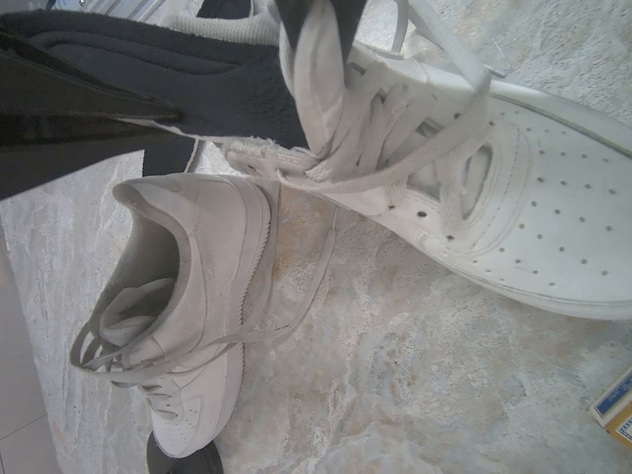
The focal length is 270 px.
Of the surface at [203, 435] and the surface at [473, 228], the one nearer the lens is the surface at [473, 228].
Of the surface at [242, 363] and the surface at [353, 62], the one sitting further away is the surface at [242, 363].
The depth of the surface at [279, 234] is 25.6 centimeters.
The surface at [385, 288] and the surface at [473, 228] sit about 9.1 centimeters from each other.
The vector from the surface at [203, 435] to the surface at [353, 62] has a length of 32.2 centimeters.
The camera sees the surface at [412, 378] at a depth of 21.2 centimeters.
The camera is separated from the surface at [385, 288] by 21.9 centimeters.
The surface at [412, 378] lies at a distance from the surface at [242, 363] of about 16.9 centimeters.
